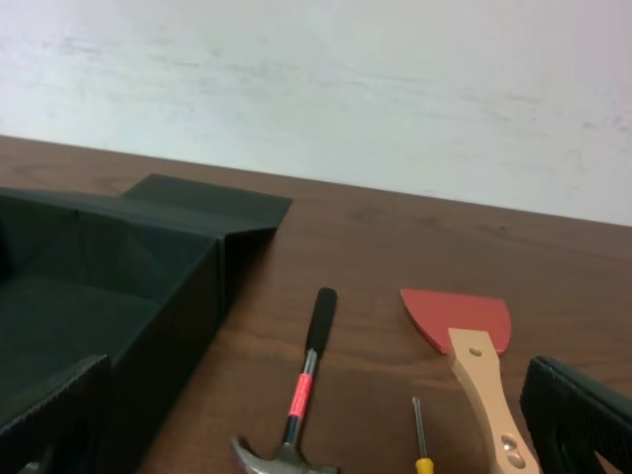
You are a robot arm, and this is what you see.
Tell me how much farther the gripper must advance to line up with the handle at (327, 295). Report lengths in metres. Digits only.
0.261
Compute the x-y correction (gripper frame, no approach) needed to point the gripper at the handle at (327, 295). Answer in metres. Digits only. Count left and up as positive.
-0.008, -0.141
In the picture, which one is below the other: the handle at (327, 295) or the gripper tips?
the gripper tips
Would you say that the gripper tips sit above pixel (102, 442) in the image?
yes
